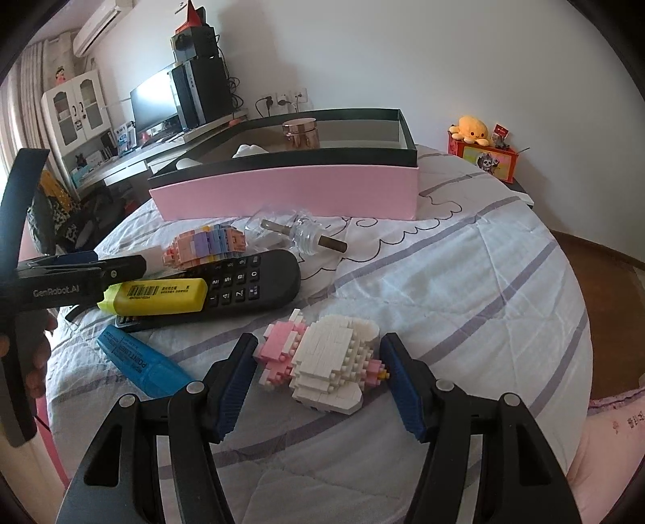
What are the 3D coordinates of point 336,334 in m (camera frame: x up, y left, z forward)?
(-0.023, -0.007, 0.098)

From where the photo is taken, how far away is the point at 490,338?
0.102 m

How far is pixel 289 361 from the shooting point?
9.8 centimetres

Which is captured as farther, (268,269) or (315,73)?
(315,73)

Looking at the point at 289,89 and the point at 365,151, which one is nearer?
the point at 365,151

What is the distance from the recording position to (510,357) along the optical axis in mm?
92

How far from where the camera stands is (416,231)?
0.563 feet

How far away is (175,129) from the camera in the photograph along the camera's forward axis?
1.122 meters

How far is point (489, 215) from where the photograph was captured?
17.5cm

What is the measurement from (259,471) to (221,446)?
0.021 metres

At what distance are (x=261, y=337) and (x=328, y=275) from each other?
5.5 cm

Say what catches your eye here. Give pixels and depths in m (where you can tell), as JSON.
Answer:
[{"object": "copper jar", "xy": [300, 135], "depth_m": 0.275}, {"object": "blue highlighter", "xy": [141, 363], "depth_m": 0.105}, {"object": "black remote", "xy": [242, 288], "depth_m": 0.138}, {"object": "toy box", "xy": [488, 157], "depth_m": 0.811}, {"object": "yellow highlighter", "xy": [157, 296], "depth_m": 0.130}, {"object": "clear bottle", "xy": [298, 234]}]

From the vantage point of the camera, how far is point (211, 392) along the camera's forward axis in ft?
0.229

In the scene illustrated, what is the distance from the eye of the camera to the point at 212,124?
0.935 m

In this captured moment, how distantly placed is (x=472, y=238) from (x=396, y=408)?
0.136 m

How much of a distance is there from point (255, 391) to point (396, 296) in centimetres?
8.9

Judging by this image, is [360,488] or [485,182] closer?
[360,488]

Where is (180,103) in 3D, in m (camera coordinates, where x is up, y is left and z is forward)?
(0.830, 0.657, 0.842)
